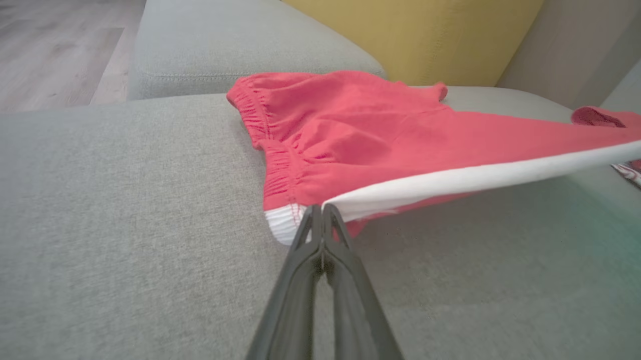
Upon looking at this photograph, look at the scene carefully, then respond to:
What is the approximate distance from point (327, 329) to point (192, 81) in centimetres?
45.1

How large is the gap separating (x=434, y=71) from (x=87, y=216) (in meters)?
0.666

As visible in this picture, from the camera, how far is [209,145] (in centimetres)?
20.4

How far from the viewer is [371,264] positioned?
0.144 meters

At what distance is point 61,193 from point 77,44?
1896 mm

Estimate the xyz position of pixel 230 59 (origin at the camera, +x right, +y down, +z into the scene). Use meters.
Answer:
(-0.168, -0.245, 0.448)

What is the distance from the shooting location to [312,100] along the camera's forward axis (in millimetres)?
226

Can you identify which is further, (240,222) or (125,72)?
(125,72)

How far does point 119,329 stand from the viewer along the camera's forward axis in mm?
104

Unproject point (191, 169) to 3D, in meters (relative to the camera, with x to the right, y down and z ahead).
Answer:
(-0.096, -0.016, 0.180)

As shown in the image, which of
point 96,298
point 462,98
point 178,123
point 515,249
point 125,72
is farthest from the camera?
point 125,72

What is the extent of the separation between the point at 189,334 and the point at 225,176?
0.104 m

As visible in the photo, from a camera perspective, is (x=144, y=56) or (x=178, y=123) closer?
(x=178, y=123)

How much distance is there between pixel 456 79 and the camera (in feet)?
1.967

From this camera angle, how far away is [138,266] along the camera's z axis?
0.125m

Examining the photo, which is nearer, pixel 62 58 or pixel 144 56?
pixel 144 56

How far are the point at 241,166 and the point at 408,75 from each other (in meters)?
0.572

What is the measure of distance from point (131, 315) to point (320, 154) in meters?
0.132

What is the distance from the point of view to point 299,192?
129mm

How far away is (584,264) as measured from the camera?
17.0 cm

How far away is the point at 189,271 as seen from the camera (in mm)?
127

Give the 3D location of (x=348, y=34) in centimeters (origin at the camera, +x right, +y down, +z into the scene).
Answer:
(8.9, -50.4, 77.7)

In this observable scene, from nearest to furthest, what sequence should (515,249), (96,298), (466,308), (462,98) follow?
(96,298) → (466,308) → (515,249) → (462,98)
